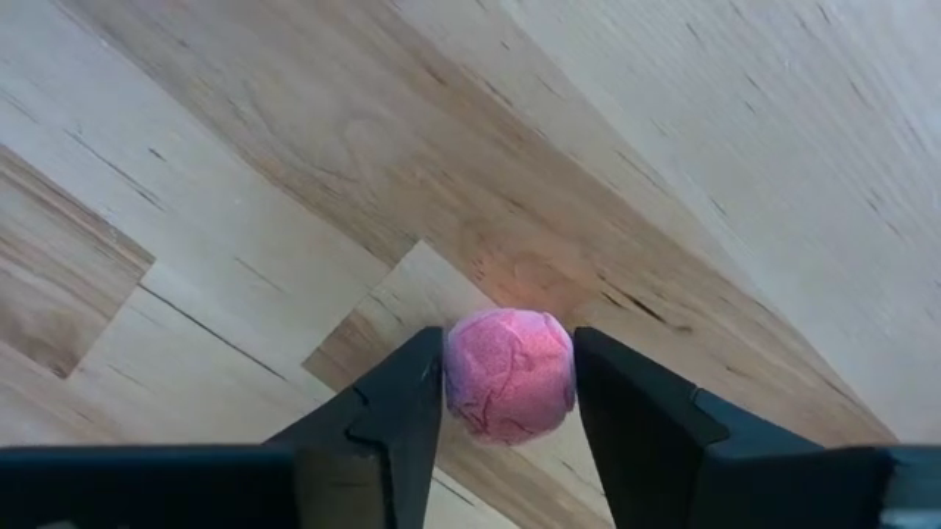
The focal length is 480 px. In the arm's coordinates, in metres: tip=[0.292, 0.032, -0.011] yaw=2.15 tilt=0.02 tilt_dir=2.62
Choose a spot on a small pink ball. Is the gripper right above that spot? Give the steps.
Small pink ball: at (509, 373)
Spot straight below the gripper: (518, 352)
Error right in the image ≈ -0.003 m
Error up in the image ≈ 0.004 m
Image right, in the arm's axes = (cos(yaw), sin(yaw)) = (cos(2.15), sin(2.15)) = (-0.547, 0.837)
Image up, in the arm's axes = (-sin(yaw), cos(yaw)) = (-0.837, -0.547)
Move = error right · image right + error up · image up = -0.003 · (-0.547, 0.837) + 0.004 · (-0.837, -0.547) = (-0.002, -0.005) m
Target = tip + move = (0.292, 0.032) + (-0.002, -0.005) = (0.290, 0.027) m
Length of the move = √((-0.002)² + (-0.005)²) = 0.005 m
Lined up (within 0.02 m)? 0.005 < 0.02, so yes
